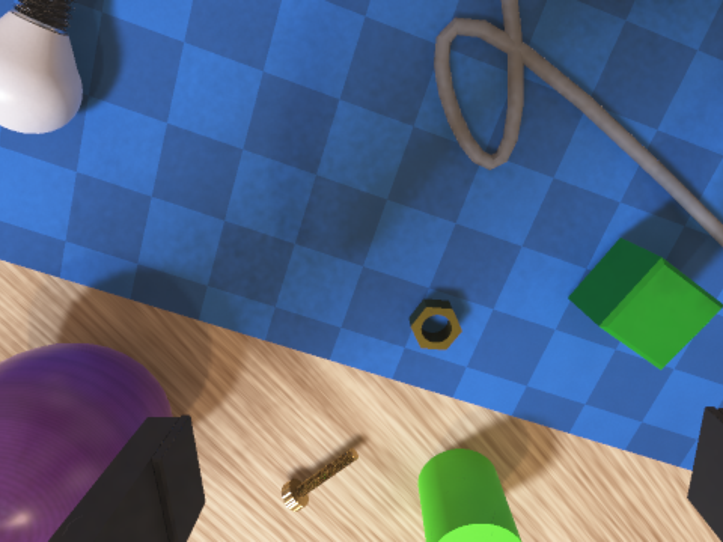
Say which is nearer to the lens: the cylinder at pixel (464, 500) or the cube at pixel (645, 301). The nearer one is the cube.
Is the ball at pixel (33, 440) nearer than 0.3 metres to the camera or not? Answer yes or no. yes
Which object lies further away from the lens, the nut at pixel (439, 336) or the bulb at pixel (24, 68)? The more distant is the nut.
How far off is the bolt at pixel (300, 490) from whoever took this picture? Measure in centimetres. It's about 19.5 centimetres away.
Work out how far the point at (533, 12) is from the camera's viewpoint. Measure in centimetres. It's roughly 14.6 centimetres from the lens.
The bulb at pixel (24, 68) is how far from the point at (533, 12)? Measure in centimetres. Looks like 14.5 centimetres.
